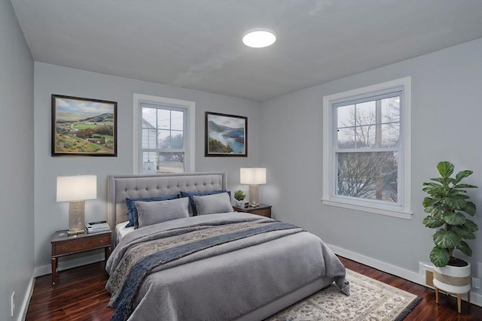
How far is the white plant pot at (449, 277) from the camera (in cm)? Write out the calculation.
Edges: (433, 279), (470, 279)
Real size: about 35.2 cm
Apparent size = 470 - 433 = 37 px
Focal length: about 260 px
Depth = focal length * real size / apparent size = 260 * 35.2 / 37 = 247.4 cm
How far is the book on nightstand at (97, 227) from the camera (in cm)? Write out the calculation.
Edges: (85, 228), (109, 225)
Real size: about 29.2 cm
Apparent size = sqrt((109 - 85)^2 + (228 - 225)^2) = 24 px
Depth = focal length * real size / apparent size = 260 * 29.2 / 24 = 316.3 cm
